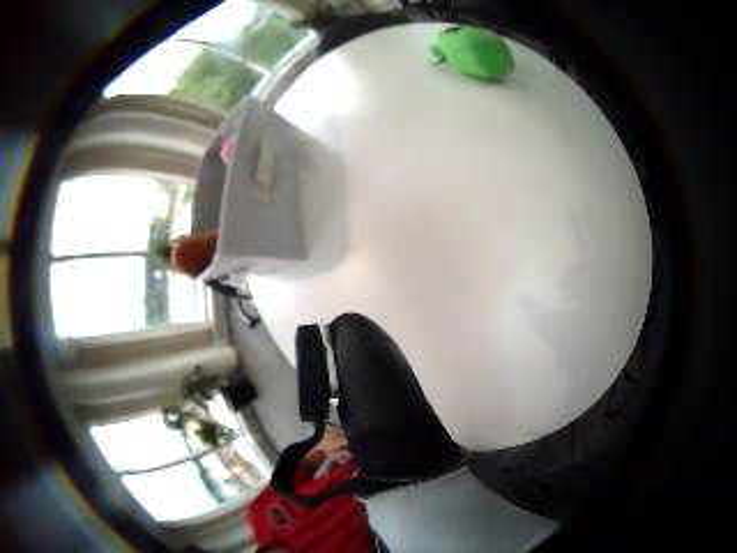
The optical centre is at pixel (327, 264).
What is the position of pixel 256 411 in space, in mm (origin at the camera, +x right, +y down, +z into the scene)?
(-895, 1861, 1748)

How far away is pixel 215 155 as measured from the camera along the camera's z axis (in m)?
0.35

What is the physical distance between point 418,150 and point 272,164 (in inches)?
8.49

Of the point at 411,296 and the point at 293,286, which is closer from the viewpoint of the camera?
the point at 411,296

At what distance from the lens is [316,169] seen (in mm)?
297

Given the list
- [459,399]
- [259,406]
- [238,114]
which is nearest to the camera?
[459,399]

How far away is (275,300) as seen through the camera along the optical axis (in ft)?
1.18

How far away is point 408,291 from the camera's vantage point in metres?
0.20

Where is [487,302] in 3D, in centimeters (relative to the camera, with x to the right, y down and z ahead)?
(17.4, 4.2, 15.0)

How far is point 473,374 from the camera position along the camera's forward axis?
0.15 meters

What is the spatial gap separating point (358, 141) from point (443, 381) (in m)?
0.36

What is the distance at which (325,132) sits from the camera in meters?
0.29

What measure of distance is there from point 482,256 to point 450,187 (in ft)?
0.29

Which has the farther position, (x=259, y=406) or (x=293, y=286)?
(x=259, y=406)

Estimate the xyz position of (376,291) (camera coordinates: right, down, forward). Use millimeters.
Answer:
(65, 35, 230)

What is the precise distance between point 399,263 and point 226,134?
0.45m

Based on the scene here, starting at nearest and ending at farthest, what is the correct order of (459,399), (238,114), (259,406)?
(459,399)
(238,114)
(259,406)

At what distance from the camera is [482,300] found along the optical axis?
15.4 cm

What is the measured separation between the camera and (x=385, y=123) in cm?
22.0

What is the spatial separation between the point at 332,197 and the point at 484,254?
8.86 inches

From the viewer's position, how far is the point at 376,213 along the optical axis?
232 millimetres

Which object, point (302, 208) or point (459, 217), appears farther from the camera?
point (302, 208)

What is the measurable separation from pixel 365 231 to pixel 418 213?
7.4cm
